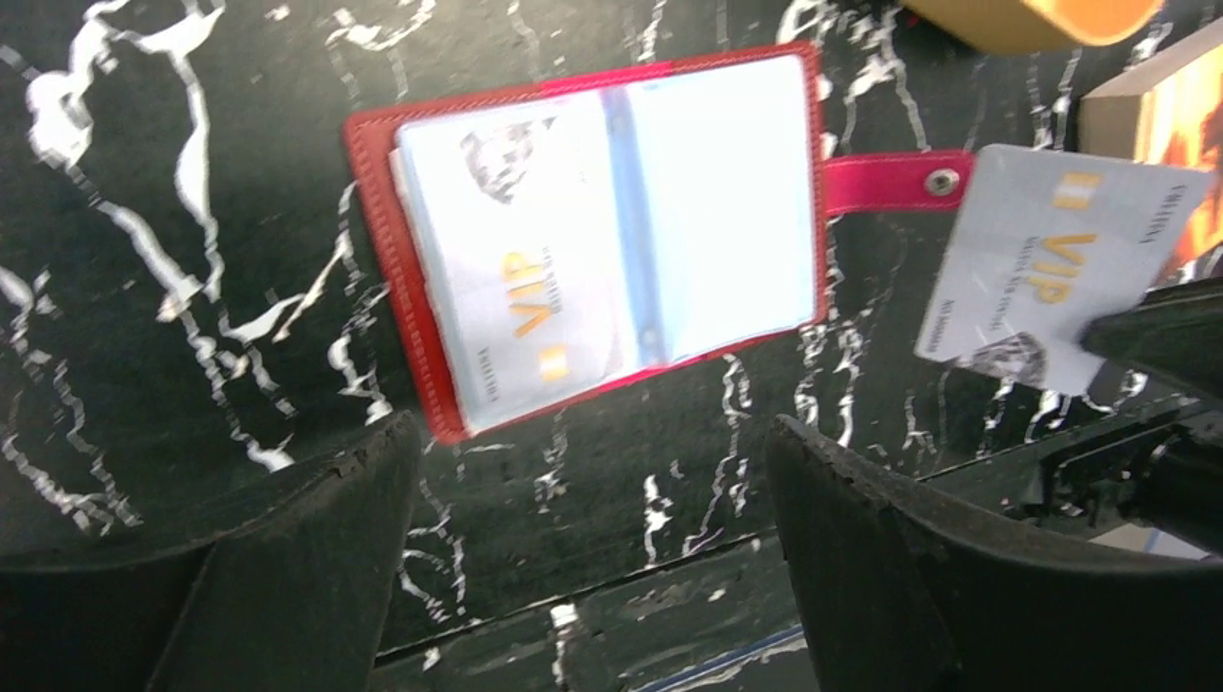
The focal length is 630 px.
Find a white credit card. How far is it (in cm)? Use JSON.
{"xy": [1072, 219], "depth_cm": 18.0}
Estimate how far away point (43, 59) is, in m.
0.143
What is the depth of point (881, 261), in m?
0.260
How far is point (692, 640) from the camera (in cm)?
28.8
